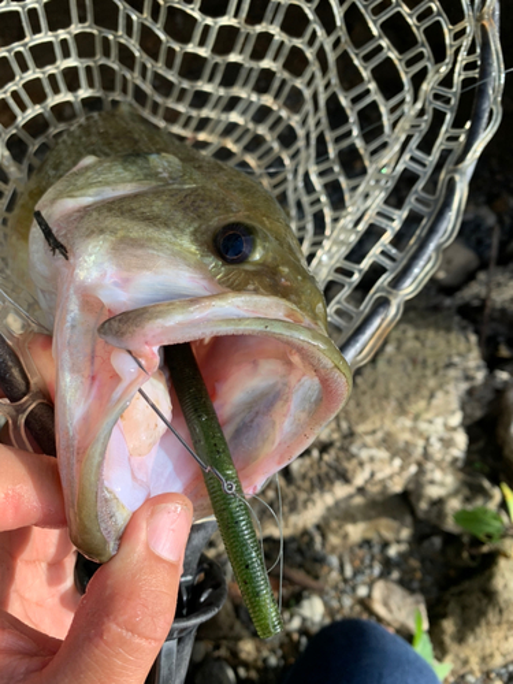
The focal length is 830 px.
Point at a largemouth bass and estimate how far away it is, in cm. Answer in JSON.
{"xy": [166, 294], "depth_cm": 23.8}
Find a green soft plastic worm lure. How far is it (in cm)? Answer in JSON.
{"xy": [219, 497], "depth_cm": 25.0}
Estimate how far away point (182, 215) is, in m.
0.26
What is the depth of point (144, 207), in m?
0.27
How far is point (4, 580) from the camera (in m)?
0.31
